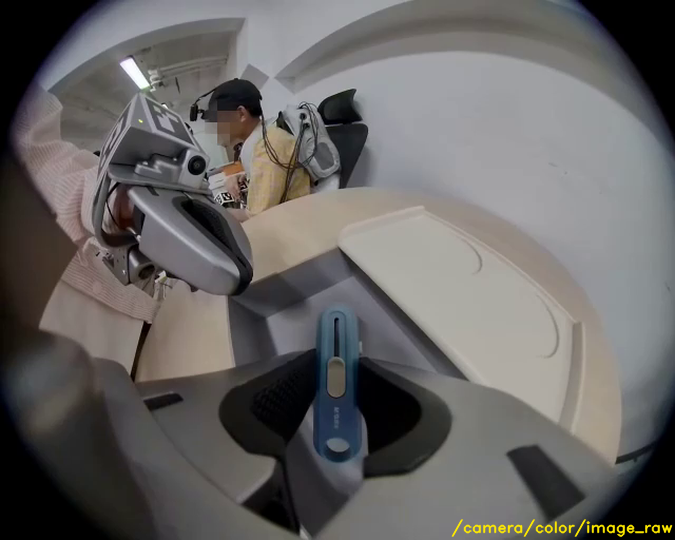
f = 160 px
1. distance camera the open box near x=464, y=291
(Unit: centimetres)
11.1 cm
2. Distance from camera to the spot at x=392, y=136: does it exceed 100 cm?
No
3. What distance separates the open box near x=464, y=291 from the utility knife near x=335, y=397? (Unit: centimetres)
12.8 cm
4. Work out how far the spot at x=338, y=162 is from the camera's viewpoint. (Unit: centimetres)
62.0 cm
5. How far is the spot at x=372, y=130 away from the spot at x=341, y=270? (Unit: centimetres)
82.1 cm
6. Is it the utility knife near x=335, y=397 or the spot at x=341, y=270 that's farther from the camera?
The spot at x=341, y=270
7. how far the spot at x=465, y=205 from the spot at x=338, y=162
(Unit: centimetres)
54.6 cm
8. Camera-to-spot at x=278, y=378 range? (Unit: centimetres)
6.3 cm
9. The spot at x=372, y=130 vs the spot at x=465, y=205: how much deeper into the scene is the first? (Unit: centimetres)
14.3 cm
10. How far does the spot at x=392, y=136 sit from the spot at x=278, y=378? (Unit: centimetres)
86.5 cm
